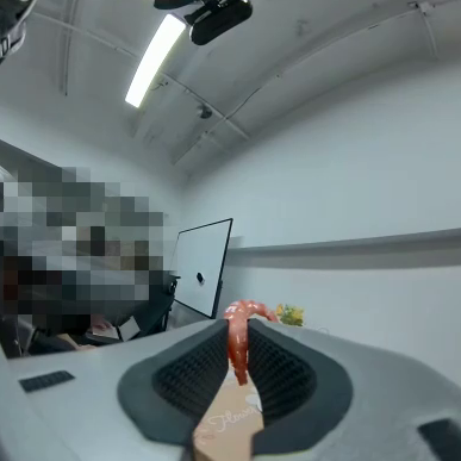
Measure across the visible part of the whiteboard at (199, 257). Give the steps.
True size ≈ 78.3 cm
Opposite edges: (190, 307), (205, 225)
Size in pixels = √((205 - 190)² + (307 - 225)²) = 83 px
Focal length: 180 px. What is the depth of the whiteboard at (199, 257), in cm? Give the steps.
Depth = focal length × true size / size in pixels = 180 × 78.3 / 83 = 169.8 cm
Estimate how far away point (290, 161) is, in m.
1.371
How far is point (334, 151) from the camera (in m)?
1.092
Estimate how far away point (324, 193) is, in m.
1.074
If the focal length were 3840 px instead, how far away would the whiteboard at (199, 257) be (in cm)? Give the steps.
Depth = focal length × true size / size in pixels = 3840 × 78.3 / 83 = 3622.6 cm
